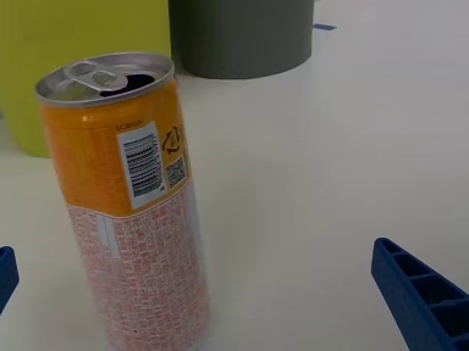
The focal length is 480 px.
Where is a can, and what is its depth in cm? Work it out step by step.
Pixel: (133, 216)
Edge pixels: (72, 224), (194, 197)
Apparent size = √((194 − 72)² + (224 − 197)²) = 125 px
True size ≈ 4.9 cm
Depth = focal length × true size ÷ apparent size = 480 × 4.9 ÷ 125 = 18.8 cm
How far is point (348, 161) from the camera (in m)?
0.351
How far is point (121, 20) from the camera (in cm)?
37.2
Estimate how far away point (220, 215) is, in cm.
31.3
